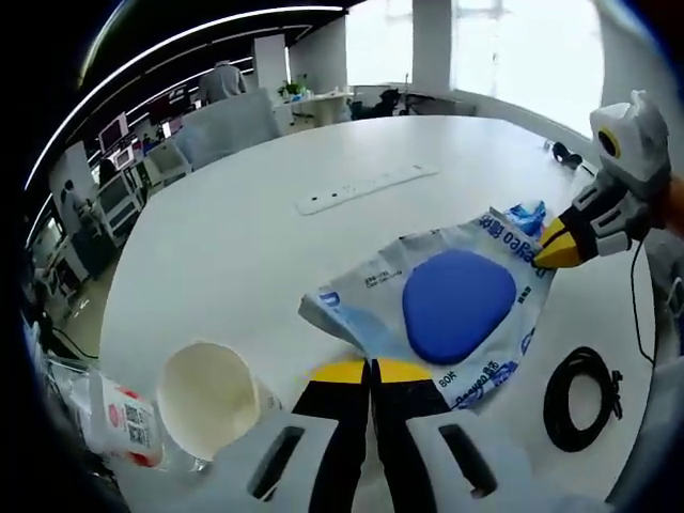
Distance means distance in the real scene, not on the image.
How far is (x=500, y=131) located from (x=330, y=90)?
14.166 feet

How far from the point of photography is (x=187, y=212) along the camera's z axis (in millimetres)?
379

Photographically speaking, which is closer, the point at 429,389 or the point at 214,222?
the point at 429,389

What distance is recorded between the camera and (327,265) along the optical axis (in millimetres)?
250

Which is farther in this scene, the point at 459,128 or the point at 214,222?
the point at 459,128

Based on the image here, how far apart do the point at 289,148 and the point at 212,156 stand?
51.5cm

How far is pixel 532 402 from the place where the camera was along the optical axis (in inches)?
4.95

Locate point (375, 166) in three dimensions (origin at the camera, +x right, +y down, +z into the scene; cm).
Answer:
(2.7, -20.2, 44.3)

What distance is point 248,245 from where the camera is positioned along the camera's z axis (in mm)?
283

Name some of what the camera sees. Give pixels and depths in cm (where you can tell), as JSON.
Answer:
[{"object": "plastic bottle", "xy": [118, 419]}, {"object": "white power strip", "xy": [366, 186], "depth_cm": 37.7}, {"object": "paper cup", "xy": [208, 398], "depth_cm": 10.9}, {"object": "black cable", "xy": [583, 398]}]

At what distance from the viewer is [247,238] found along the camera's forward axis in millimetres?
292

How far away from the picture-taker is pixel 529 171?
0.474 meters

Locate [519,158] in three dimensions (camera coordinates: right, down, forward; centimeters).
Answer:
(51.2, -34.0, 54.9)

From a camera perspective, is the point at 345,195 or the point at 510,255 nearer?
the point at 510,255

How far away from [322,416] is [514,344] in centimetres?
14.1

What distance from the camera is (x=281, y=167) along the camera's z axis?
1.565 feet

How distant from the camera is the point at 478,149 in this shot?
0.569 m

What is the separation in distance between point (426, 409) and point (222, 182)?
60.1 cm
